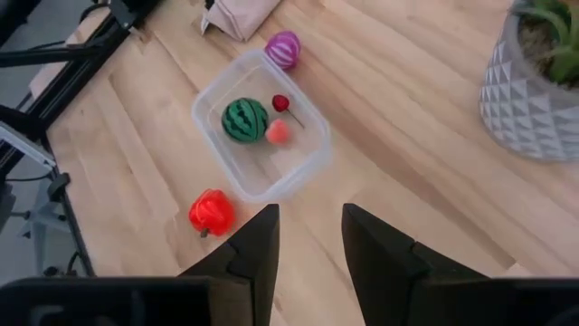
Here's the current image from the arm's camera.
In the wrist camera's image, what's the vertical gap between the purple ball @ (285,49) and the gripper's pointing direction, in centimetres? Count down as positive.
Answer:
-6.4
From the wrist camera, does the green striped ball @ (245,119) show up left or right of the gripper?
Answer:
left
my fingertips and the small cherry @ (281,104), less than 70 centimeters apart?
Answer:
yes
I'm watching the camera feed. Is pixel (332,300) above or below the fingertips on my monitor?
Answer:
below
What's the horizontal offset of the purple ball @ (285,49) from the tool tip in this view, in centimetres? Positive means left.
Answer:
1.5
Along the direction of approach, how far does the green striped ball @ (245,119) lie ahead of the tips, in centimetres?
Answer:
27.0
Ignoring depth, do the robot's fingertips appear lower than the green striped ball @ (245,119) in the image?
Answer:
yes
